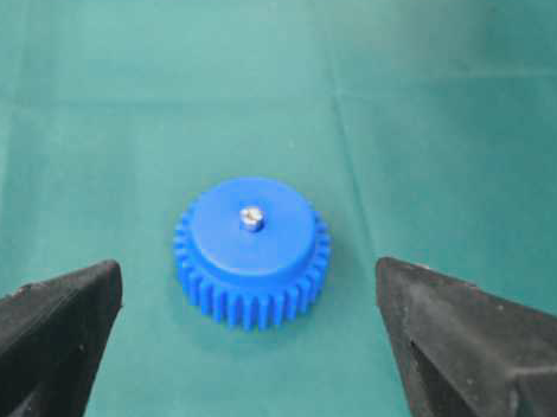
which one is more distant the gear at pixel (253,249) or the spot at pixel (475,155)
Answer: The spot at pixel (475,155) sits farther back.
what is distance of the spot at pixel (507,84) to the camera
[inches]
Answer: About 22.9 inches.
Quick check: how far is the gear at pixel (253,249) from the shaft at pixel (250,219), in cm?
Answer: 1.8 centimeters
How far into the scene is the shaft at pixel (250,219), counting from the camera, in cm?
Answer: About 42.9 centimeters from the camera.
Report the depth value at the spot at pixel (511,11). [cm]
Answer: 63.7 centimeters.
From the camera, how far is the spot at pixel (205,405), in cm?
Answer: Roughly 40.2 centimeters from the viewpoint.
